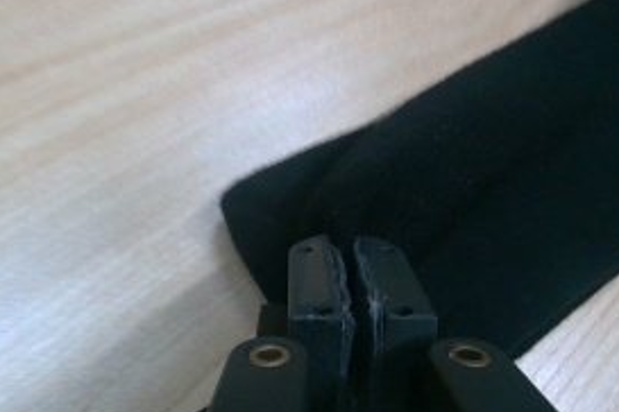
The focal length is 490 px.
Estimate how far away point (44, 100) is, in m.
0.139
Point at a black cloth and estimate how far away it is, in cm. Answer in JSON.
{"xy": [592, 139], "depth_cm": 16.3}
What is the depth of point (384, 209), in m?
0.125
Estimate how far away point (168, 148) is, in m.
0.141
